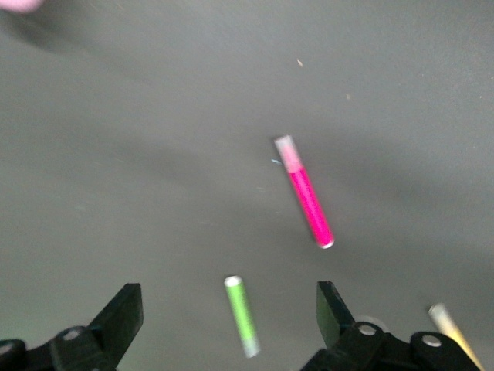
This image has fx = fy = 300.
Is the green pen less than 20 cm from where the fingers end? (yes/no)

No.

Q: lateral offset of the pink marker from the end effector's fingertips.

Right: 7.3 cm.

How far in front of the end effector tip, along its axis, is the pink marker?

About 15.5 cm.

